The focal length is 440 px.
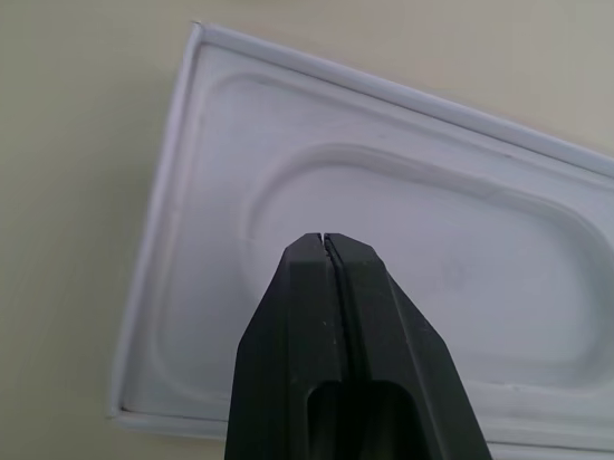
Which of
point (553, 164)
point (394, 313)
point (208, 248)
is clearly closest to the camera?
point (394, 313)

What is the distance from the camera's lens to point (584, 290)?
149 millimetres

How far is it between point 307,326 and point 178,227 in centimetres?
5.1

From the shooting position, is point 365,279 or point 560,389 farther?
point 560,389

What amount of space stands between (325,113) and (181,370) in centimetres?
7.7

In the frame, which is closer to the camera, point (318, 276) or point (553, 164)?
point (318, 276)

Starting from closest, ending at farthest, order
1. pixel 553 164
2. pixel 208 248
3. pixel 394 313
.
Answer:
1. pixel 394 313
2. pixel 208 248
3. pixel 553 164

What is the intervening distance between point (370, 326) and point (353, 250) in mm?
21

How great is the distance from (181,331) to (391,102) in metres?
0.086

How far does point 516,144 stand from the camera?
0.142m

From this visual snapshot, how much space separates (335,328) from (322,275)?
0.012 meters

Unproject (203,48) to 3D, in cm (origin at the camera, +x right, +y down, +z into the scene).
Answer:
(-2.8, -4.9, 11.6)

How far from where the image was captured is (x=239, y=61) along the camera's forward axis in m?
0.118

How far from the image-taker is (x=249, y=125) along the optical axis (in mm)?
117

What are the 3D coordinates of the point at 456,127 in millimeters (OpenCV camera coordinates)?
(46, -31, 136)

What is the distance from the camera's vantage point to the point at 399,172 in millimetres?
133

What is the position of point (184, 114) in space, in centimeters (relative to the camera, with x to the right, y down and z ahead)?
(-3.2, -3.0, 11.1)

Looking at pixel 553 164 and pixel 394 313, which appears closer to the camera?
pixel 394 313

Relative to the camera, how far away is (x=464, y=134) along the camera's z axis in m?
0.137

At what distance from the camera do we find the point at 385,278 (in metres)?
0.073

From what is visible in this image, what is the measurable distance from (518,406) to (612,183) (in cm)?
8.4

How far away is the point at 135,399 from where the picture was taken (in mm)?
90

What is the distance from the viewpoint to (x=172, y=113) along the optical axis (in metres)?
0.109
